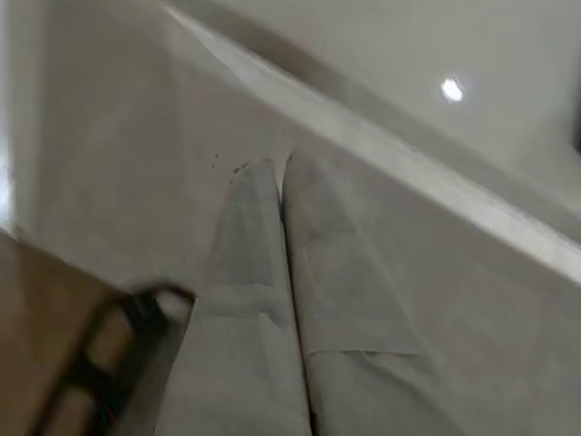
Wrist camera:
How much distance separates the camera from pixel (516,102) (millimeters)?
565 millimeters

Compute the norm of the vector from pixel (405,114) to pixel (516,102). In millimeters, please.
108 millimeters

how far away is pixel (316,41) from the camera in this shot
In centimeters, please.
50.7 centimeters

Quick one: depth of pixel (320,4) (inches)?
20.4 inches

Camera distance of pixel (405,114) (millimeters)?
520 millimeters

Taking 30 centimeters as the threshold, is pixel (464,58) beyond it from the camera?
yes

